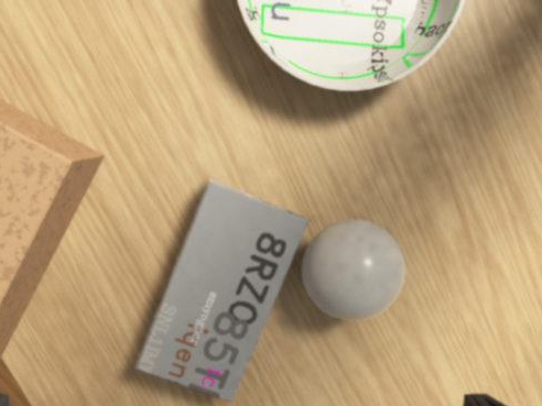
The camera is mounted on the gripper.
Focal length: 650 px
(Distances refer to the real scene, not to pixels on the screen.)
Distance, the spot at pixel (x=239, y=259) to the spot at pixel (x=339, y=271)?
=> 44 mm.
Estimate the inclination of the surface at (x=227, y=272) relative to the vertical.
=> 90 degrees.
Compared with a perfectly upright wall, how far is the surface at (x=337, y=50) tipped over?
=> 90 degrees.
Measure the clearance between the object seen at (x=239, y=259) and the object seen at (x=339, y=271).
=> 4 mm.
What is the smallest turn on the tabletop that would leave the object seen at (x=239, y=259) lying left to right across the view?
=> 67 degrees.
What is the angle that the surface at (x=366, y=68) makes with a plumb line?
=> 44 degrees.
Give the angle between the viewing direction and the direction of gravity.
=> 8 degrees.
